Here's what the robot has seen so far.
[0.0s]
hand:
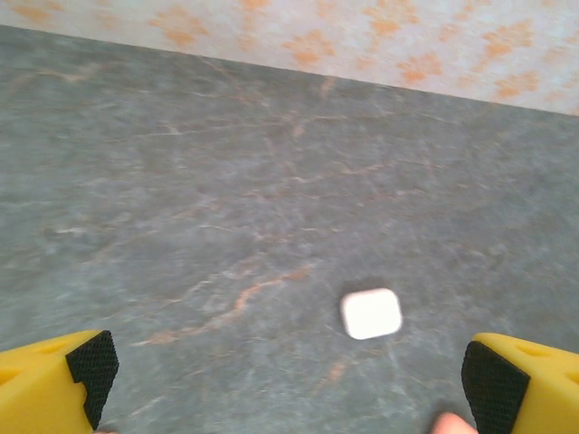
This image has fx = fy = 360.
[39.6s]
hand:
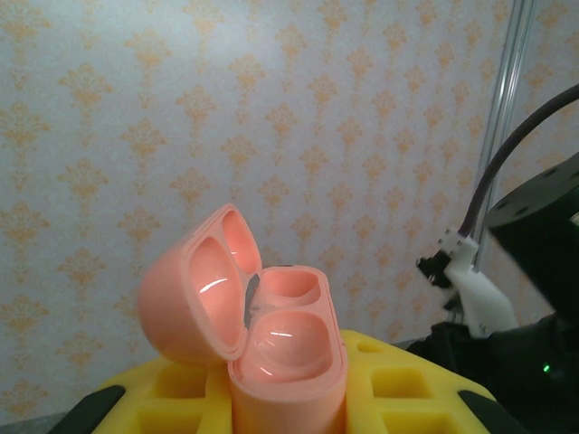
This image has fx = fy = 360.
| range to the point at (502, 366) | 8 inches |
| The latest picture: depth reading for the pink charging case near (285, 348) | 3 inches |
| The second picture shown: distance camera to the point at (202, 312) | 2 inches |
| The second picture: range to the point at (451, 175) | 32 inches |
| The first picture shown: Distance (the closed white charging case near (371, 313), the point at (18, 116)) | 15 inches |
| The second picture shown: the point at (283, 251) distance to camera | 26 inches |
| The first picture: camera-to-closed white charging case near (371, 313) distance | 14 inches |
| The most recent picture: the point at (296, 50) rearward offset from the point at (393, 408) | 21 inches |
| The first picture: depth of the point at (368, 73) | 18 inches |
